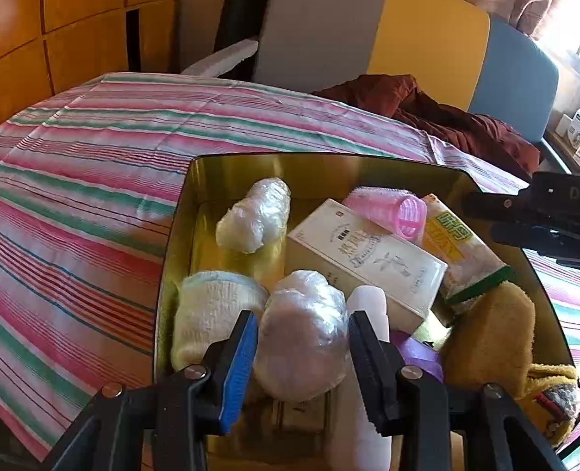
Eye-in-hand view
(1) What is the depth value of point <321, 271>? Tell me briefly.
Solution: Depth: 169 mm.
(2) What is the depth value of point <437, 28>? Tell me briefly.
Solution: Depth: 651 mm.
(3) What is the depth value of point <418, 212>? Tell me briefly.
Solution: Depth: 189 mm.
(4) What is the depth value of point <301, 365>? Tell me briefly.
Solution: Depth: 106 mm.
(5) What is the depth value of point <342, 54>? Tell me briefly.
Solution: Depth: 785 mm.
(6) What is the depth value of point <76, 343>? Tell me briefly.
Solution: Depth: 153 mm.
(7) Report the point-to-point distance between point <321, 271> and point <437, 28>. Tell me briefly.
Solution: Roughly 962 mm in a straight line.
